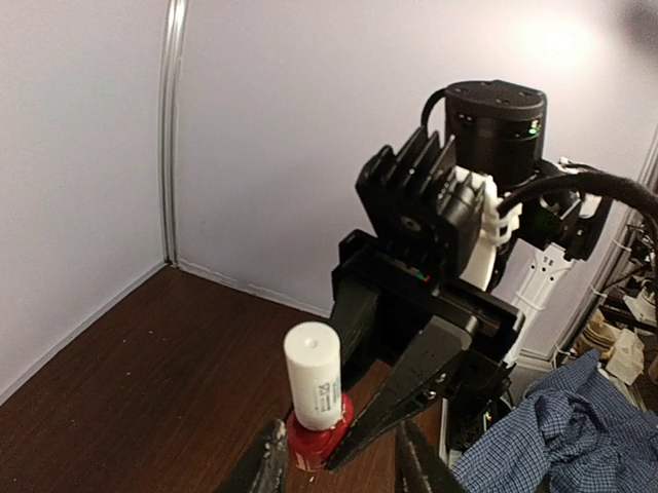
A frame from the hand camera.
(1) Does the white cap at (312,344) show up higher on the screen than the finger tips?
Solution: Yes.
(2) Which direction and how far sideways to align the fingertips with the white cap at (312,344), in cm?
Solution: 0.8 cm to the left to line up with the white cap at (312,344).
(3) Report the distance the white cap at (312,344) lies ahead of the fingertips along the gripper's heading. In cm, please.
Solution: 1.0 cm or so.
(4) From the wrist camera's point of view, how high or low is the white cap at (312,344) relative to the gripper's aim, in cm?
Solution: The white cap at (312,344) is 2.8 cm up.
